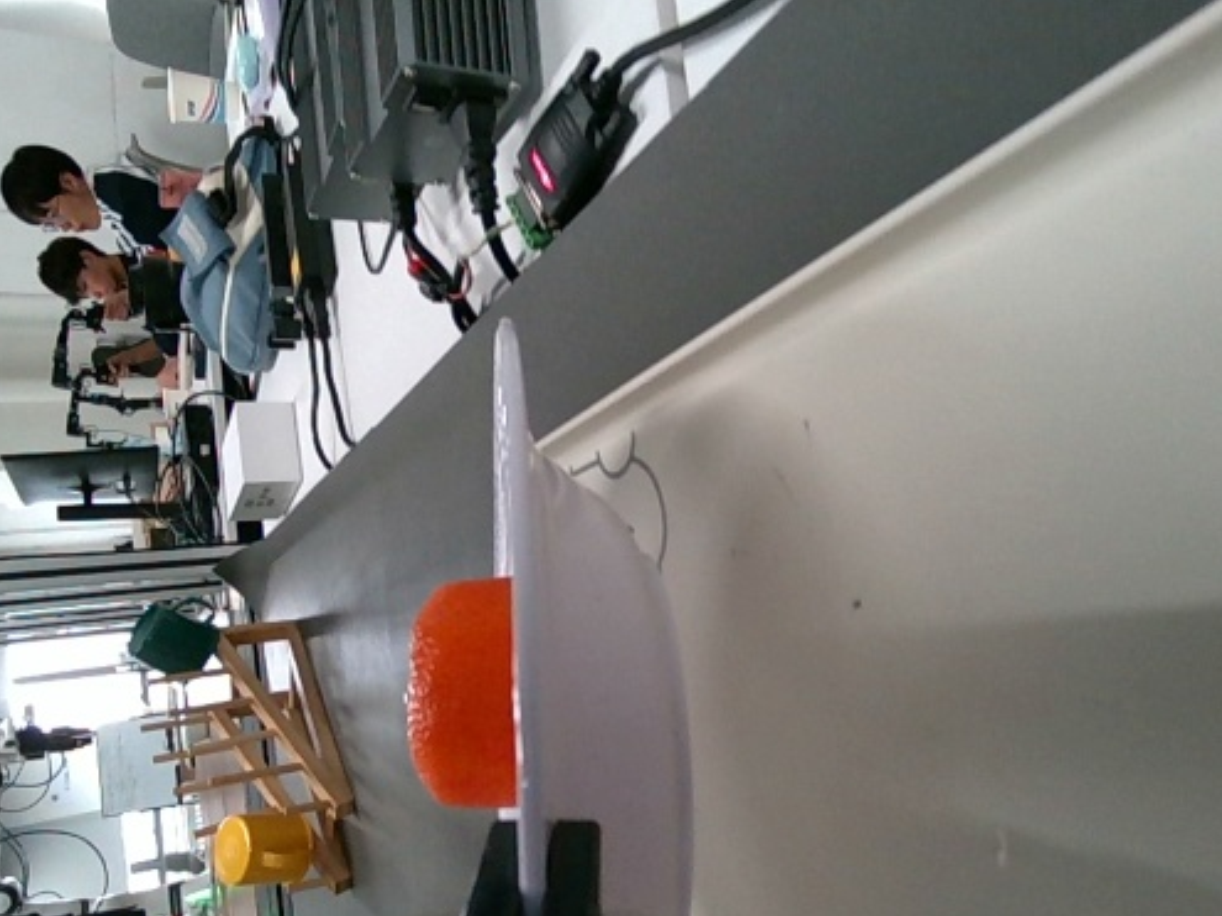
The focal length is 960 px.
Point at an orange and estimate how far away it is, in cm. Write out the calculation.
Position in the image: (462, 638)
Edge pixels: (458, 581), (462, 806)
Apparent span = sqrt((462 - 458)^2 + (806 - 581)^2) = 225 px
Physical span ≈ 4.9 cm
Distance from the camera = focal length * physical span / apparent span = 960 * 4.9 / 225 = 20.9 cm
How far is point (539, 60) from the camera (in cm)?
41.0
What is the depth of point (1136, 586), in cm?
17.3
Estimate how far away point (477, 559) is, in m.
0.506
